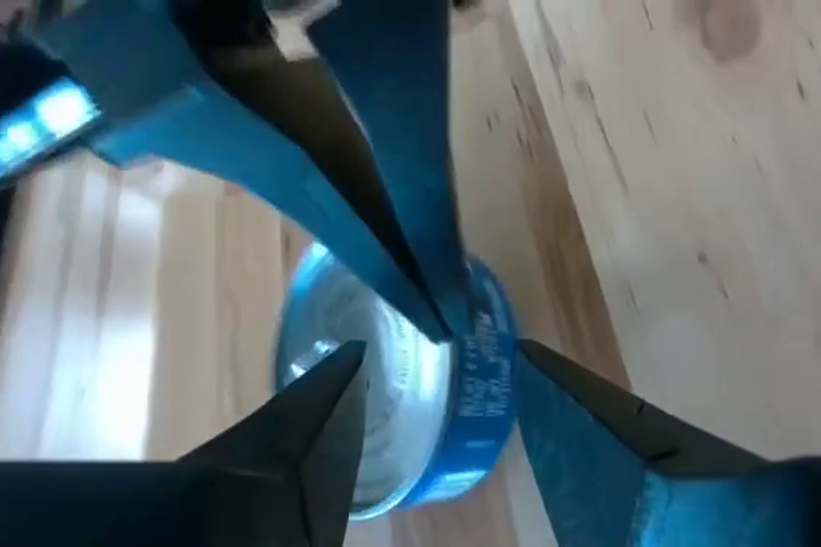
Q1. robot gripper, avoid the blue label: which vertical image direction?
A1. Up.

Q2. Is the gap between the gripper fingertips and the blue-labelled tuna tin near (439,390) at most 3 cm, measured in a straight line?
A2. Yes.

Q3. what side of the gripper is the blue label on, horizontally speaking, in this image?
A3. Right.

